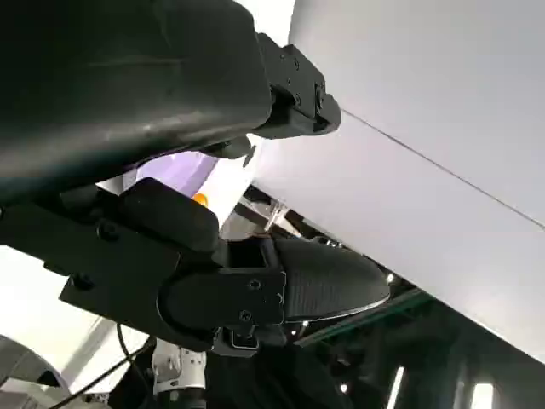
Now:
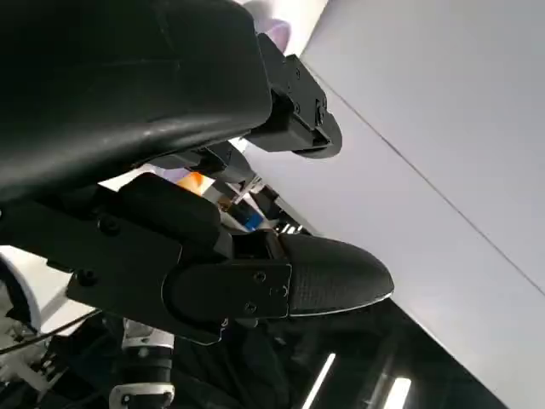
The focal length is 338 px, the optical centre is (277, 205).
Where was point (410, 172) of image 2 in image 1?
[423, 163]
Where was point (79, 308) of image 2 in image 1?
[113, 361]
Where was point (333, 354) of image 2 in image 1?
[401, 368]
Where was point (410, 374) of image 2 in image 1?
[489, 378]
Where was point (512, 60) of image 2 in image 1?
[497, 23]
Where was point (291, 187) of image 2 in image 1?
[308, 203]
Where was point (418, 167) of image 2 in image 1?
[429, 156]
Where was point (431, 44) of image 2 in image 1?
[408, 29]
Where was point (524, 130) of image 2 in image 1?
[533, 92]
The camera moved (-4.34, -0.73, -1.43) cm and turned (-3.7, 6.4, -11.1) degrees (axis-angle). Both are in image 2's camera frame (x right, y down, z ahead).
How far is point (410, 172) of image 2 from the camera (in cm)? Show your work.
Match in image 1: (423, 163)
Lens distortion: small
Without the rotation = (423, 163) rotated by (3.7, -6.4, 11.1) degrees = (388, 167)
Shift in x = 388 − 410 = -22 px
Pixels from centre = 388 − 277 = 111 px
Depth = (focal length × move right − pixels from centre × move ahead) / shift = (338 × (-4.34) − 111 × (-1.43)) / (-22) = (-1466.92 − (-158.73)) / (-22) = -1308.19 / (-22) = 59.5 cm
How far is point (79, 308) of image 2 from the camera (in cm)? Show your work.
Match in image 1: (113, 361)
Lens distortion: small
Without the rotation = (113, 361) rotated by (3.7, -6.4, 11.1) degrees = (42, 306)
Shift in x = 42 − 79 = -37 px
Pixels from centre = 42 − 277 = -235 px
Depth = (focal length × move right − pixels from centre × move ahead) / shift = (338 × (-4.34) − (-235) × (-1.43)) / (-37) = (-1466.92 − 336.05) / (-37) = -1802.97 / (-37) = 48.7 cm
